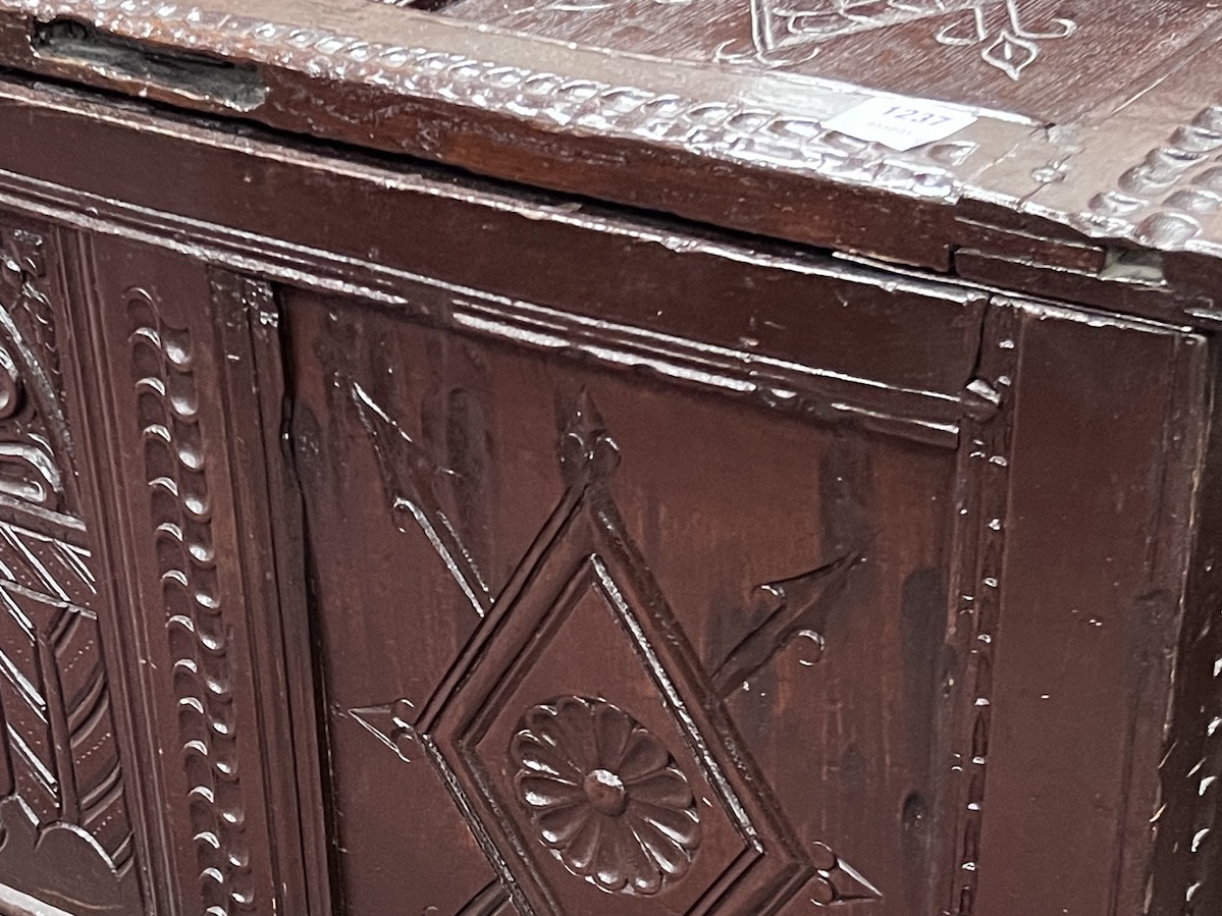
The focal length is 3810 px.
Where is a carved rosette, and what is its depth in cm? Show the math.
Location: (604, 796)
Edge pixels: (530, 710), (673, 879)
Size in pixels = sqrt((673 - 530)^2 + (879 - 710)^2) = 221 px
Actual size: about 8.8 cm
Distance from the camera = focal length * actual size / size in pixels = 3810 * 8.8 / 221 = 151.7 cm
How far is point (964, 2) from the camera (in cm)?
142.2
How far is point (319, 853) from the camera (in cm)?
162.1
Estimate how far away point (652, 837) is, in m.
1.506
